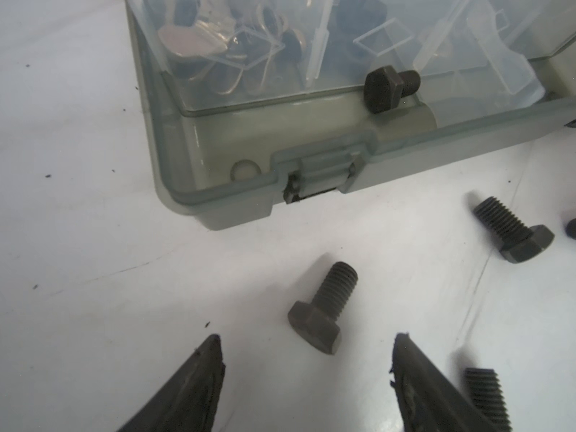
Measuring how far the threaded shank @ <486, 398> is from the boxed black screw @ <389, 86>, with the tape's end hooked on the boxed black screw @ <389, 86>, which way does the tape run across the photo: left or right? Answer: right
Scanning the image right to left, which of the threaded shank @ <486, 398> or the short black hex-head screw @ <319, 307> would the arm reach last? Answer: the short black hex-head screw
Were the photo printed and hung upside down on a wall, which of the short black hex-head screw @ <319, 307> or the threaded shank @ <486, 398> would be seen nearer the floor? Answer: the short black hex-head screw
From the camera's view, which side of the gripper is the boxed black screw @ <389, 86> not on, left or right? Answer: left
